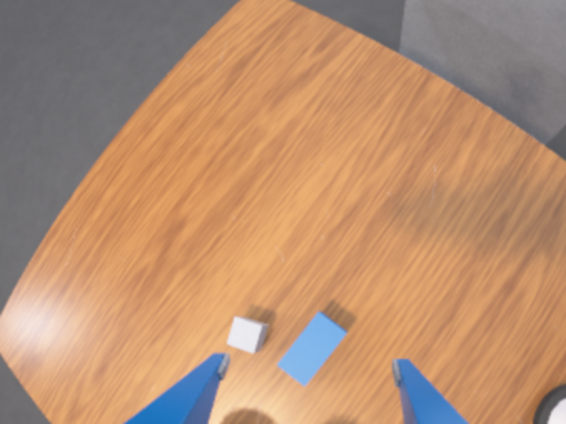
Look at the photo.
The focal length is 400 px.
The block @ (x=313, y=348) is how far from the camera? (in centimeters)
About 40.6 centimeters.
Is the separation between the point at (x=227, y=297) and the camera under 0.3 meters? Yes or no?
No.
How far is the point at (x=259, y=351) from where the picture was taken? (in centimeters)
About 44.1 centimeters.
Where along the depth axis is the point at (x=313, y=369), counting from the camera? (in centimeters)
About 40.0 centimeters.
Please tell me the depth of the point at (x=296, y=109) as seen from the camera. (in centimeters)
About 51.7 centimeters.
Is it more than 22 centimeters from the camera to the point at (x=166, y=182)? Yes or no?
Yes.
